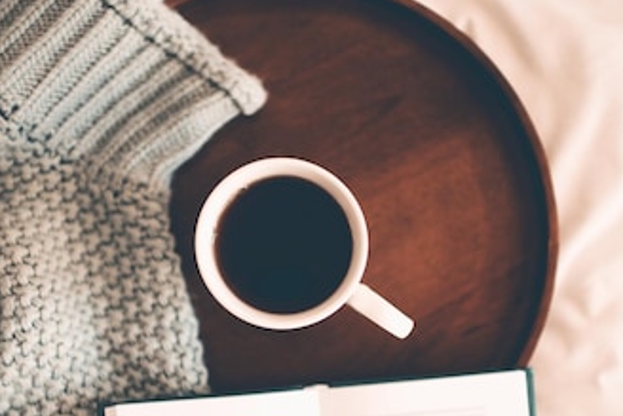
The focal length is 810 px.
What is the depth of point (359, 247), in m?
0.57
